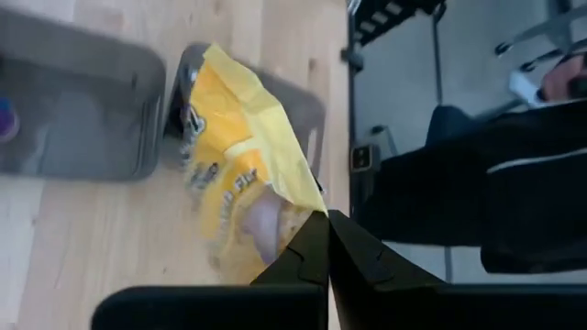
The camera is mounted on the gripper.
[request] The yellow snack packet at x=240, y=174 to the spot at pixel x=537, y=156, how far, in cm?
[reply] About 79.4 cm.
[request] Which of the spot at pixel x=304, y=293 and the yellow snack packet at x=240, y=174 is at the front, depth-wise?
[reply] It's the spot at pixel x=304, y=293.
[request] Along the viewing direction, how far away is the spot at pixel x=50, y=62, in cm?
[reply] Its depth is about 31.4 cm.
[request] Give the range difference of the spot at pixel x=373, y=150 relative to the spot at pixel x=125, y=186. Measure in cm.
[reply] It's 16.9 cm deeper.
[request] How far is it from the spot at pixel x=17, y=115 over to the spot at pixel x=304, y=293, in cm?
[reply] Roughly 38.7 cm in a straight line.
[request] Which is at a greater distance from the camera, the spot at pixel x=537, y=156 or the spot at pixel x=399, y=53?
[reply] The spot at pixel x=399, y=53 is further.
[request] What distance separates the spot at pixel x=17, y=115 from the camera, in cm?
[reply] I'd say 29.4 cm.
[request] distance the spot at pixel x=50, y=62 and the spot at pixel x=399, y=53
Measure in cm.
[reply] Around 216.9 cm.
